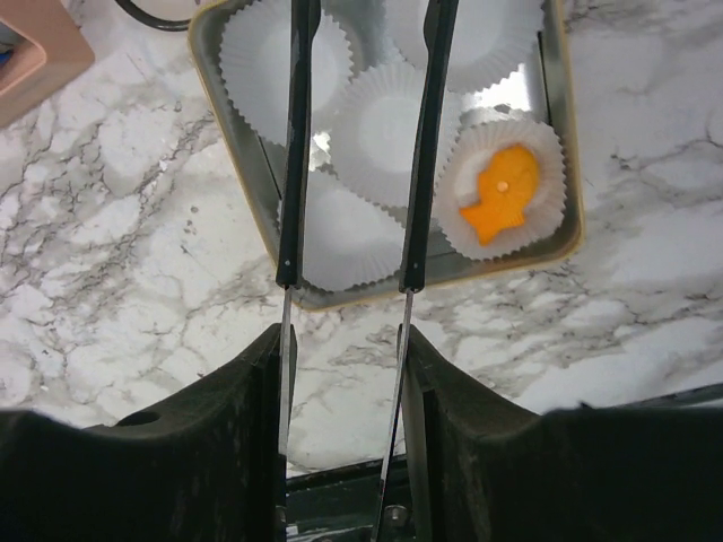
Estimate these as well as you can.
Operator: Suppose the lens faces north horizontally: is the peach plastic organiser at pixel (53, 53) more to the west or east of the image centre?
1) east 2) west
Robot: 2
Operator: If this photo were rotated 180 degrees, which side would the peach plastic organiser at pixel (53, 53) be on, left or right?
1) left 2) right
Robot: 2
Operator: If the gripper was sweeping leftward in the camera view to line up with the white paper cup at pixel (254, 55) and stopped now, which describes its error, overshot or stopped short?
1) overshot 2) stopped short
Robot: 2
